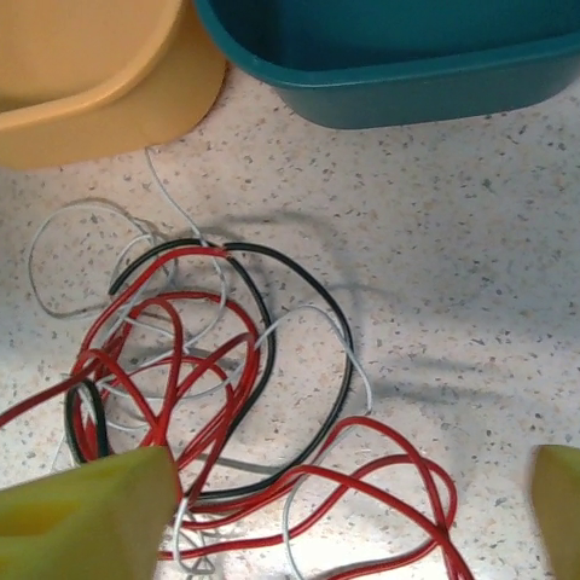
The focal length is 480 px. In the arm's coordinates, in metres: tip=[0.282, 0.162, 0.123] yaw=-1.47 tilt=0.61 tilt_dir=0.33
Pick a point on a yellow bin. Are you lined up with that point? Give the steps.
Yellow bin: pixel (64, 81)
Going straight down, the gripper lands at: (389, 409)
Gap right in the picture ≈ -0.162 m
Gap up in the picture ≈ 0.163 m
Picture right, in the arm's axes = (cos(yaw), sin(yaw)) = (cos(-1.47), sin(-1.47)) = (0.101, -0.995)
Picture up, in the arm's axes = (-sin(yaw), cos(yaw)) = (0.995, 0.101)
Move = gap right × picture right + gap up × picture up = -0.162 × (0.101, -0.995) + 0.163 × (0.995, 0.101) = (0.146, 0.178) m
New position = tip + move = (0.282, 0.162) + (0.146, 0.178) = (0.428, 0.340) m
Distance to move = √(0.146² + 0.178²) = 0.230 m
Lined up (within 0.02 m)? 0.230 ≥ 0.02, so no
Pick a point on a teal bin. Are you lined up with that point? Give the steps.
Teal bin: pixel (429, 67)
Going straight down, the gripper lands at: (389, 409)
Gap right in the picture ≈ 0.019 m
Gap up in the picture ≈ 0.111 m
Picture right, in the arm's axes = (cos(yaw), sin(yaw)) = (cos(-1.47), sin(-1.47)) = (0.101, -0.995)
Picture up, in the arm's axes = (-sin(yaw), cos(yaw)) = (0.995, 0.101)
Move = gap right × picture right + gap up × picture up = 0.019 × (0.101, -0.995) + 0.111 × (0.995, 0.101) = (0.112, -0.008) m
New position = tip + move = (0.282, 0.162) + (0.112, -0.008) = (0.394, 0.154) m
Distance to move = √(0.112² + (-0.008)²) = 0.112 m
Lined up (within 0.02 m)? 0.112 ≥ 0.02, so no
